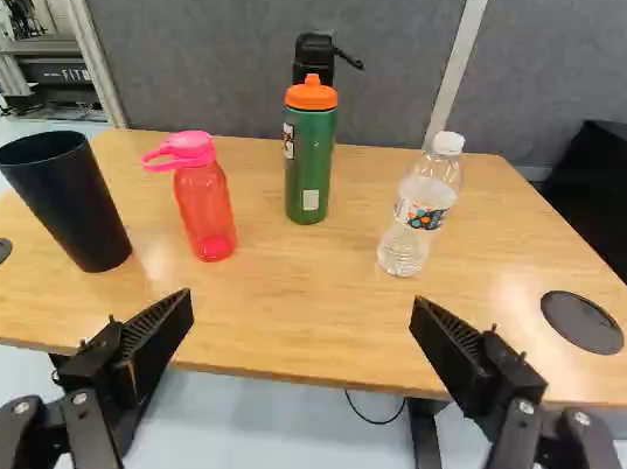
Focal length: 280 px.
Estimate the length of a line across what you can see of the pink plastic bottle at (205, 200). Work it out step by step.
True size ≈ 16.9 cm
Edge pixels: (168, 137), (234, 249)
Apparent size = √((234 - 168)² + (249 - 137)²) = 130 px
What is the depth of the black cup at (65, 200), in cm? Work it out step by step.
True size ≈ 8.1 cm
Edge pixels: (41, 220), (100, 174)
Apparent size = √((100 - 41)² + (220 - 174)²) = 75 px
Distance from the camera = focal length × true size / apparent size = 280 × 8.1 / 75 = 30.2 cm
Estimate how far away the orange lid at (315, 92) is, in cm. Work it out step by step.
True size ≈ 6.3 cm
Edge pixels: (286, 92), (335, 92)
Apparent size = 335 - 286 = 49 px
Distance from the camera = focal length × true size / apparent size = 280 × 6.3 / 49 = 36.0 cm
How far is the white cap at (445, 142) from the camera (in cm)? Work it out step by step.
True size ≈ 2.8 cm
Edge pixels: (433, 140), (463, 146)
Apparent size = √((463 - 433)² + (146 - 140)²) = 31 px
Distance from the camera = focal length × true size / apparent size = 280 × 2.8 / 31 = 25.3 cm
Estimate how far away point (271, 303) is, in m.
0.351
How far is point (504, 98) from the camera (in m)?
0.646
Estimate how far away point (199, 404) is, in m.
0.879
